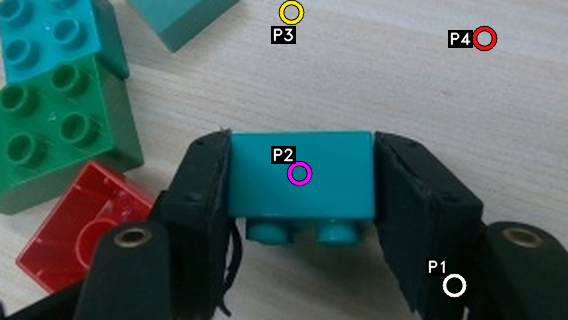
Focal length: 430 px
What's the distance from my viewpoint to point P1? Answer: 7 centimetres
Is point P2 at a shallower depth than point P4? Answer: Yep
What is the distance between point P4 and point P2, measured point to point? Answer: 8 centimetres
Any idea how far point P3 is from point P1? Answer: 10 centimetres
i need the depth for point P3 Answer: 14 centimetres
